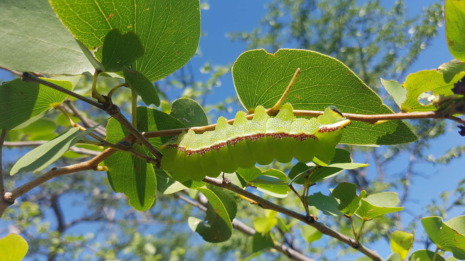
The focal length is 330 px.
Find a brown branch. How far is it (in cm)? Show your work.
Position in the image: (296, 216)
Endpoints: (206, 177), (383, 259)
Size in pixels = sqrt((383 - 206)^2 + (259 - 177)^2) = 195 px
True size ≈ 8.2 cm
Depth = focal length * true size / size in pixels = 330 * 8.2 / 195 = 13.9 cm
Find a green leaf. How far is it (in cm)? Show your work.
Position in the image: (315, 91)
Endpoints: (236, 60), (416, 138)
Size in pixels = sqrt((416 - 236)^2 + (138 - 60)^2) = 196 px
True size ≈ 6.9 cm
Depth = focal length * true size / size in pixels = 330 * 6.9 / 196 = 11.6 cm
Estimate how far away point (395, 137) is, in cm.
11.3
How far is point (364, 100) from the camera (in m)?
0.11
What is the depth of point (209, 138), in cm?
11.0
